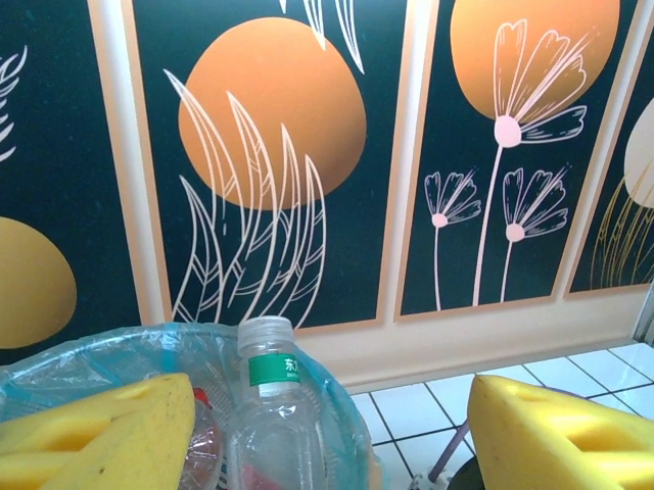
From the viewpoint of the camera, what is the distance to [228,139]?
0.49 metres

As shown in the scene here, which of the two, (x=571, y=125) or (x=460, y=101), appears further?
(x=571, y=125)

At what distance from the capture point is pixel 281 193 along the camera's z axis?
1.752ft

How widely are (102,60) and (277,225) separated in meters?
0.27

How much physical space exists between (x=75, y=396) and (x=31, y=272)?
0.912 feet

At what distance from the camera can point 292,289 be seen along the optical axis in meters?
0.60

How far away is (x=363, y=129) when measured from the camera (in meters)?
0.53

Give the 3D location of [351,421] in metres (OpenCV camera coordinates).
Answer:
(0.016, 0.106, 0.245)

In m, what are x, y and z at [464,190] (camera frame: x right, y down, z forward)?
(0.210, -0.086, 0.607)

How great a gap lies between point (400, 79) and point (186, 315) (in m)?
0.43

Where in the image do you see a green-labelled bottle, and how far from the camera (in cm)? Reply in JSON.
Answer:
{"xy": [271, 434], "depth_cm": 23.3}

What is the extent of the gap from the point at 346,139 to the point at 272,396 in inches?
14.45

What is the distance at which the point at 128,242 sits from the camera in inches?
19.91

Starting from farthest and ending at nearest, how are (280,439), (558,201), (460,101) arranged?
(558,201) > (460,101) > (280,439)

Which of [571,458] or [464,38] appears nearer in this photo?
[571,458]

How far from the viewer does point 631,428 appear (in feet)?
0.22

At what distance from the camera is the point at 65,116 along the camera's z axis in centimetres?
43.5

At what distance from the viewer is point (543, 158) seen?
0.62 m
